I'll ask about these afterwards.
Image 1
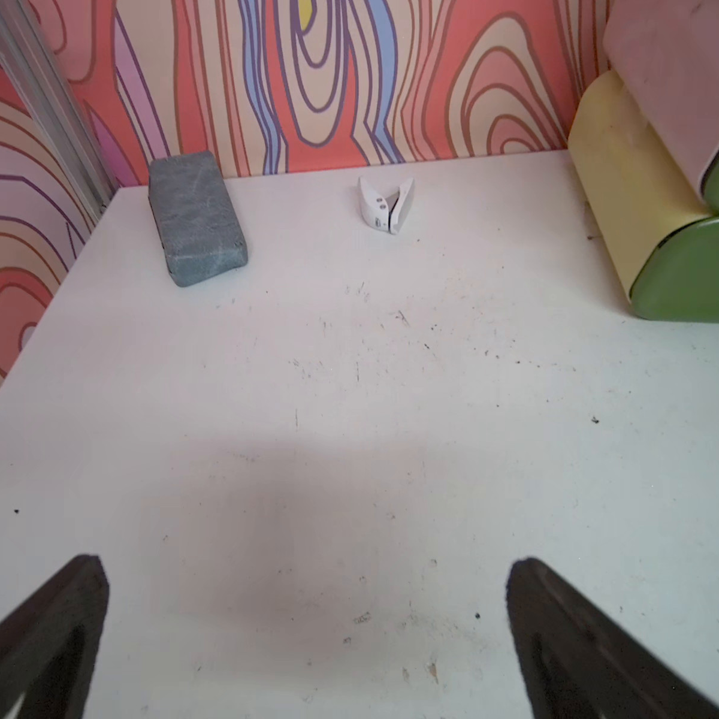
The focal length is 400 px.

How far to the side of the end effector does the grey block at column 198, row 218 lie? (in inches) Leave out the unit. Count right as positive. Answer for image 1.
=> -4.1
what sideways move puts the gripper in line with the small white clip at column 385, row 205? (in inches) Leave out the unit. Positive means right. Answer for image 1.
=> 2.4
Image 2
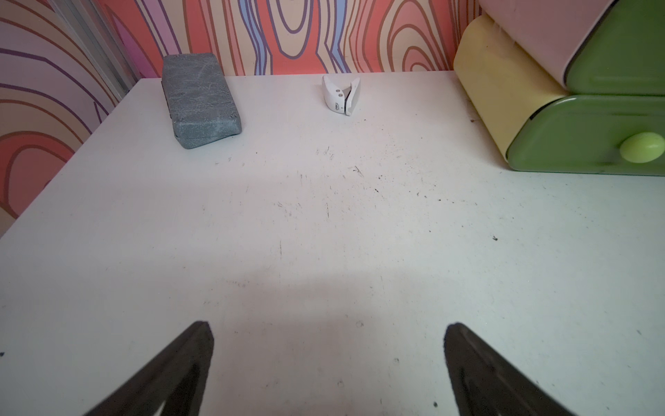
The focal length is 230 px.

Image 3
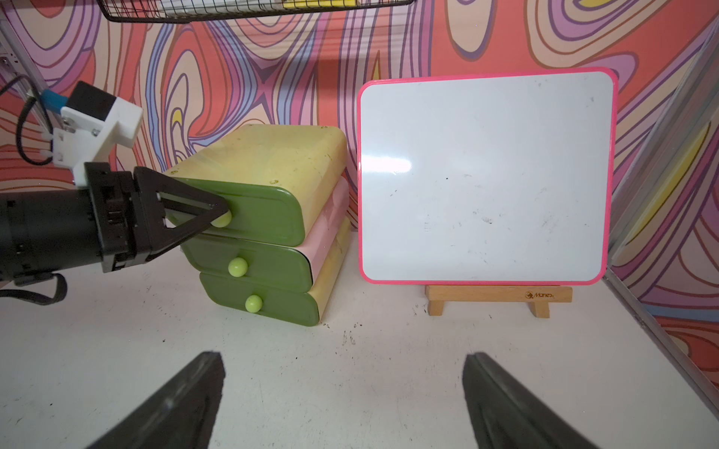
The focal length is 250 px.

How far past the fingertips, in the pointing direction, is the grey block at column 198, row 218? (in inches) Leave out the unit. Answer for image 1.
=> 12.1
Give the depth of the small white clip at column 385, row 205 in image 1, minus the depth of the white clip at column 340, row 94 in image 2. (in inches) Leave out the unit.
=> 2.4
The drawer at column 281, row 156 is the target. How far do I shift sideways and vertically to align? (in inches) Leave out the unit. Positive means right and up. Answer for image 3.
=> (-3.4, 0.7)
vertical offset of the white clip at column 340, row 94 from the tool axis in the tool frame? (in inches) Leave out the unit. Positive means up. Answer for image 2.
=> 2.8
